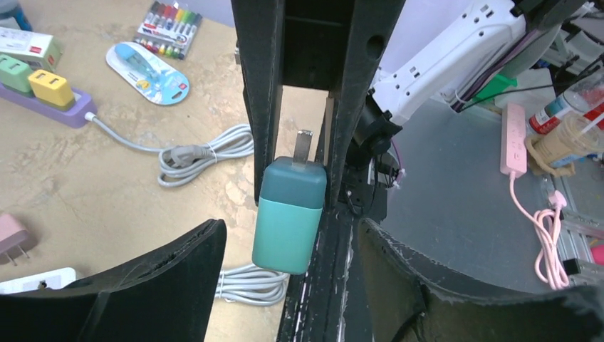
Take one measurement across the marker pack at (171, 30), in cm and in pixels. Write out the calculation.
Real size ≈ 10.5 cm
Edges: (144, 17), (191, 40)
Size in pixels = √((191 − 144)² + (40 − 17)²) = 52 px
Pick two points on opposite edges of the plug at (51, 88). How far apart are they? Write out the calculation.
Real size ≈ 4.6 cm
Edges: (45, 104), (57, 75)
Size in pixels = √((57 − 45)² + (104 − 75)²) = 31 px
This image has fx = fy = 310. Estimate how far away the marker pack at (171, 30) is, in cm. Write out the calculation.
Distance from the camera = focal length × real size ÷ size in pixels = 310 × 10.5 ÷ 52 = 62.6 cm
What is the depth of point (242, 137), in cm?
52.0
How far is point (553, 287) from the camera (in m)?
0.561
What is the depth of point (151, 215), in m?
0.438
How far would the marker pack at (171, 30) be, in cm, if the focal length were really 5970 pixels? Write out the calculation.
Distance from the camera = focal length × real size ÷ size in pixels = 5970 × 10.5 ÷ 52 = 1205.5 cm
